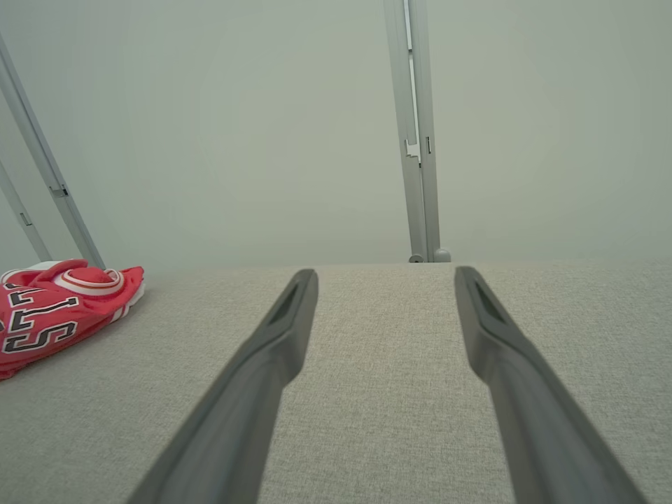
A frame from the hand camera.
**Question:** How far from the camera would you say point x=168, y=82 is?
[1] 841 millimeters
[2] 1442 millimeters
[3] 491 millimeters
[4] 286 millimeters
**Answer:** [1]

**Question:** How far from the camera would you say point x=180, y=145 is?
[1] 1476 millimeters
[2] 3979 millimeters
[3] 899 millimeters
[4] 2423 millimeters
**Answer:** [3]

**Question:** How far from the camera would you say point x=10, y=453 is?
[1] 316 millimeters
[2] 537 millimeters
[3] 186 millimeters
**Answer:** [1]

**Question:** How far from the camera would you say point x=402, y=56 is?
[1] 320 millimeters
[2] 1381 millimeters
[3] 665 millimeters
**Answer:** [3]

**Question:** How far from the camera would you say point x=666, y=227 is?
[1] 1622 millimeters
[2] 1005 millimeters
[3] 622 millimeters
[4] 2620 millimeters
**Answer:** [3]

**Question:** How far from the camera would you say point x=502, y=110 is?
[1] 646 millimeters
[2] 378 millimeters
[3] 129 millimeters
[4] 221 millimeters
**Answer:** [1]

